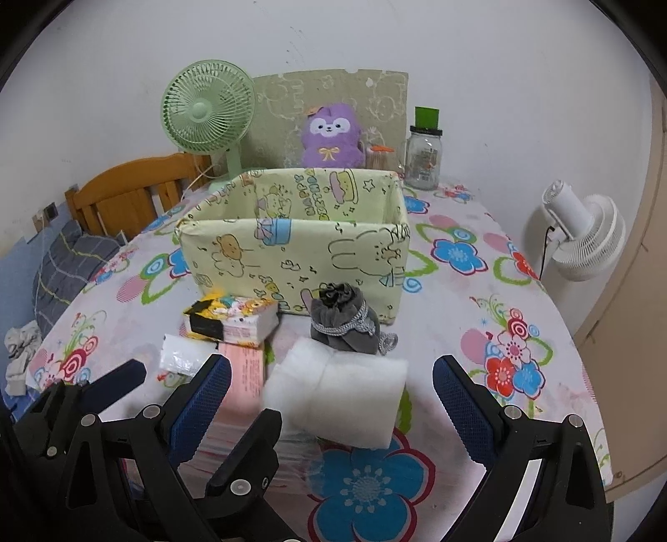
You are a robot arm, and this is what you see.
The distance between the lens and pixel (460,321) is 8.8 inches.
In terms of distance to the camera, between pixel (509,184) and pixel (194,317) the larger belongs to pixel (509,184).
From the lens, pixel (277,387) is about 6.1 inches away.
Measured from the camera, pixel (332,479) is 5.0 inches away.
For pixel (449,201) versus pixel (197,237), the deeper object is pixel (449,201).
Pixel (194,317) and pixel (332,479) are 6.2 inches apart.
